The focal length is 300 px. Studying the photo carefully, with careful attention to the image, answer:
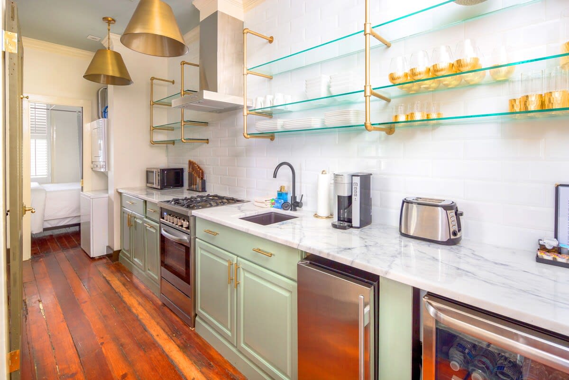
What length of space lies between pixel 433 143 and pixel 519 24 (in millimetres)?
631

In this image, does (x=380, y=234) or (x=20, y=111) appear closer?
(x=380, y=234)

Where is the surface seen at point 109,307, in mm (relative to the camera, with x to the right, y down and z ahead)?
(-1557, 1046, 2652)

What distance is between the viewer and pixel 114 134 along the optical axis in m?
3.72

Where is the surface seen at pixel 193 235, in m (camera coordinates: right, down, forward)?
(-0.70, 0.35, 2.28)

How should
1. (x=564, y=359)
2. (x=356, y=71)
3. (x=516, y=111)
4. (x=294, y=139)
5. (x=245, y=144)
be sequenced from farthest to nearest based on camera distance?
(x=245, y=144) > (x=294, y=139) > (x=356, y=71) > (x=516, y=111) > (x=564, y=359)

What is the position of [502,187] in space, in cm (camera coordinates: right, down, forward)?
(105, -1, 144)

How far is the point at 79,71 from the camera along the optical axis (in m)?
4.53

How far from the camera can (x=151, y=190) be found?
3.63 m

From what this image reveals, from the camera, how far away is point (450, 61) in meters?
1.47

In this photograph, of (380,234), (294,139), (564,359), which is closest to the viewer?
(564,359)

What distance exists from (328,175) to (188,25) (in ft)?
8.96

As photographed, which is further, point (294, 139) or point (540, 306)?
point (294, 139)

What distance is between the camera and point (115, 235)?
3.76 meters

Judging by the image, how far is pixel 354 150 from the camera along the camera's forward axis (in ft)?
6.69

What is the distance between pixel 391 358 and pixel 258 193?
187cm

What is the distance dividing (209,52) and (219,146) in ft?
3.07

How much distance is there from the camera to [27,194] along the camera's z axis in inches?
152

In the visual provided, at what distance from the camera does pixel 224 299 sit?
2002 mm

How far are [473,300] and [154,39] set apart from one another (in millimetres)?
2451

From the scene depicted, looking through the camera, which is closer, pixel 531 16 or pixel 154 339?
pixel 531 16

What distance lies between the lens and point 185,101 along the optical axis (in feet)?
8.77

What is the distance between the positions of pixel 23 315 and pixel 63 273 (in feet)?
3.35
